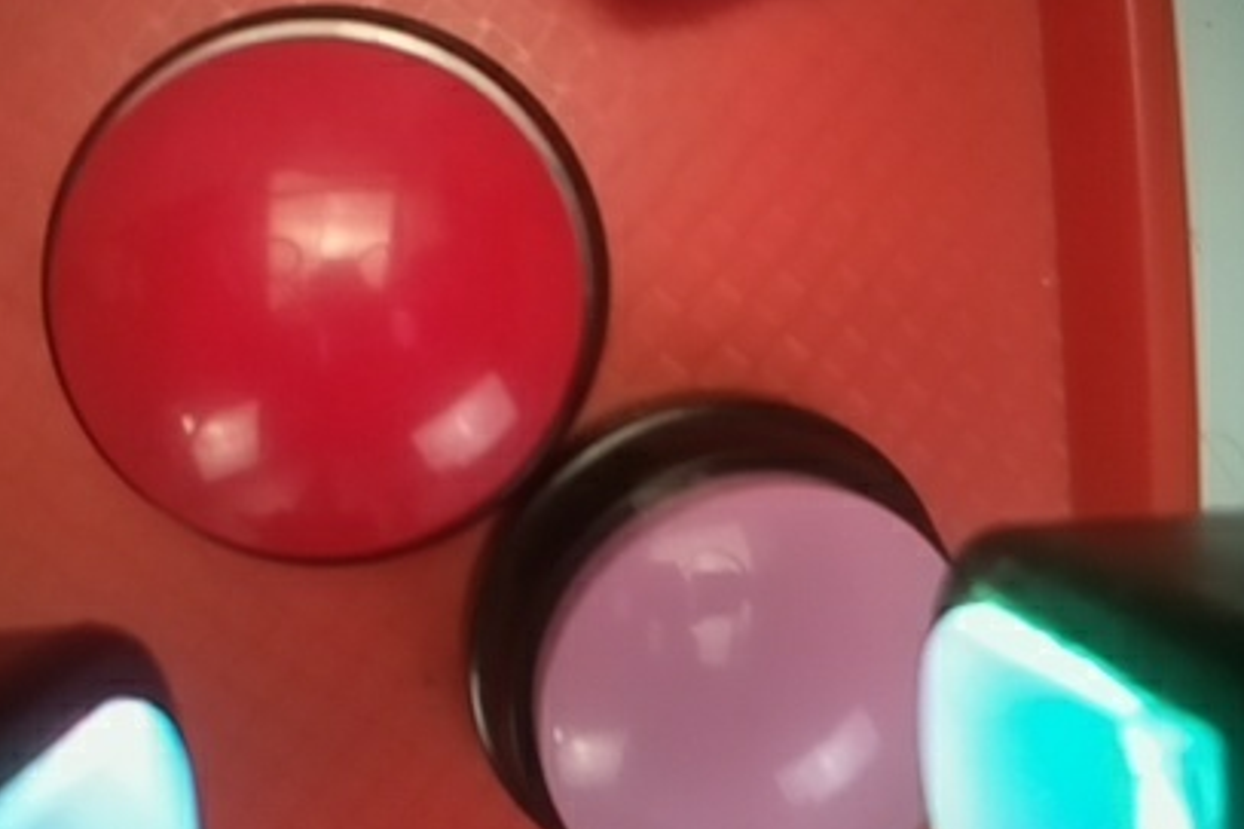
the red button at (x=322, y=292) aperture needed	0.078 metres
